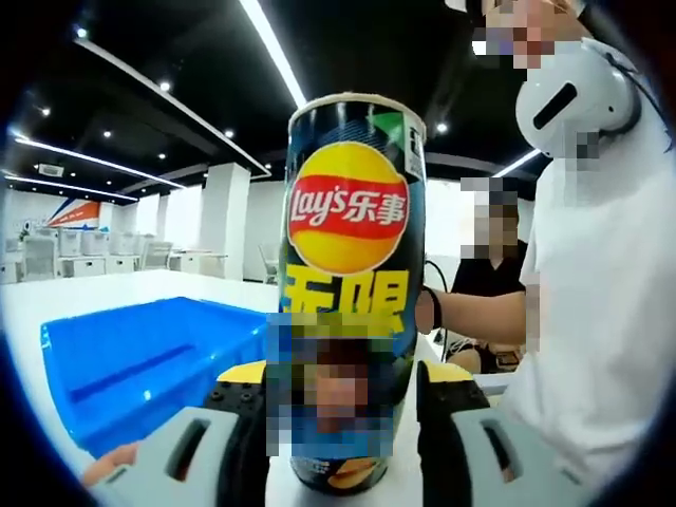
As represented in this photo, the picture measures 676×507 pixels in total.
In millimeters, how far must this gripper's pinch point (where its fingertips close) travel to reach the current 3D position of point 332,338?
58

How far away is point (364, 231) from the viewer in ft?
0.227

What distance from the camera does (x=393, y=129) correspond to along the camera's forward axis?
69 millimetres

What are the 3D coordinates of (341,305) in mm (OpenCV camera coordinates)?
(-1, 16, 72)

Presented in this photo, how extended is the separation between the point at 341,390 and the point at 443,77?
280.1 cm

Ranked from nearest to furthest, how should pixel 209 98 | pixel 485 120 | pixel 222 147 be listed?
pixel 209 98 → pixel 485 120 → pixel 222 147

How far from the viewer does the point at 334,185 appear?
69 millimetres

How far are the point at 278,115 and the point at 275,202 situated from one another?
2.430m

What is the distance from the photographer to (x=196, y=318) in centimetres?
24.1

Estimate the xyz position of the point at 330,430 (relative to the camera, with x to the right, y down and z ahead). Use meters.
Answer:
(-0.006, 0.067, 0.067)

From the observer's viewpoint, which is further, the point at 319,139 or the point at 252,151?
the point at 252,151

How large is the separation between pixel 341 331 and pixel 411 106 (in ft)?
10.202

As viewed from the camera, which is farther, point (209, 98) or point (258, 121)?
point (258, 121)

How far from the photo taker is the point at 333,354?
0.071 meters

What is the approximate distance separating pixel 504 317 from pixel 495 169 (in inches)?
178.42

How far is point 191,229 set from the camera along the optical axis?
431.6 centimetres

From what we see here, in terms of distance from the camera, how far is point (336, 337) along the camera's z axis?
71 mm

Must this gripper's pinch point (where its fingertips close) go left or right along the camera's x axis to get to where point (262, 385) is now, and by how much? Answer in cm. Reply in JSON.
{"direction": "left", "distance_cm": 3.1}

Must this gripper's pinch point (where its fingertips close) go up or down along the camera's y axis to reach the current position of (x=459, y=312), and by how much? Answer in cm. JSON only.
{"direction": "down", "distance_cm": 3.8}

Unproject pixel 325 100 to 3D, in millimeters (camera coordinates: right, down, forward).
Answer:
(-7, -58, 68)

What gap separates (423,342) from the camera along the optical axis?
342 millimetres

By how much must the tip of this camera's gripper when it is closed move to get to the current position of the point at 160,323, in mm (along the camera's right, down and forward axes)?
(-224, 31, 70)

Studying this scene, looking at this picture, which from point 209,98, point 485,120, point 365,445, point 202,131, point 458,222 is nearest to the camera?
point 365,445

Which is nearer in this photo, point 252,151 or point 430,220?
point 252,151

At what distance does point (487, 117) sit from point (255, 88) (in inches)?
120.85

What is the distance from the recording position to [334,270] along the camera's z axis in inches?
2.79

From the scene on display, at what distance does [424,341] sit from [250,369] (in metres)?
0.328
